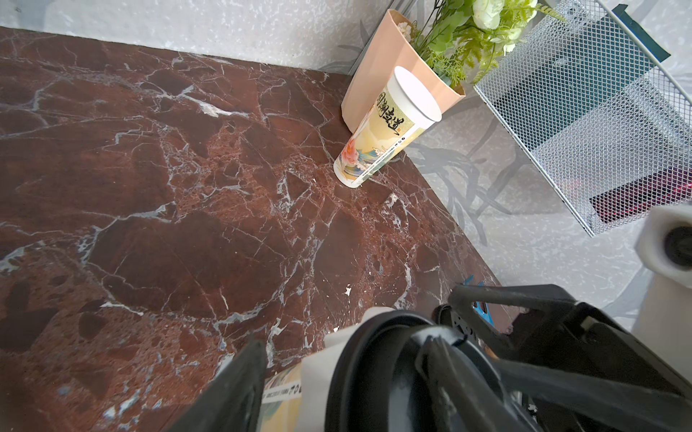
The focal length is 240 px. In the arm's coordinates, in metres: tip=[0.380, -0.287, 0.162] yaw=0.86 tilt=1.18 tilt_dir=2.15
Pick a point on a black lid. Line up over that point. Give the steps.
Black lid: pixel (378, 336)
Going straight down, the gripper lands at: (344, 352)
Offset right in the picture ≈ 0.014 m
Offset up in the picture ≈ 0.005 m
Picture right, in the arm's axes = (cos(yaw), sin(yaw)) = (cos(0.86), sin(0.86)) = (0.652, 0.758)
Picture up, in the arm's axes = (-sin(yaw), cos(yaw)) = (-0.758, 0.652)
Move = offset right × picture right + offset up × picture up = 0.014 × (0.652, 0.758) + 0.005 × (-0.758, 0.652) = (0.005, 0.014) m
Goal = tip + move = (0.380, -0.287) + (0.005, 0.014) = (0.385, -0.273) m
Distance to move = √(0.005² + 0.014²) = 0.015 m
Lined up already (within 0.02 m)? 0.015 < 0.02, so yes
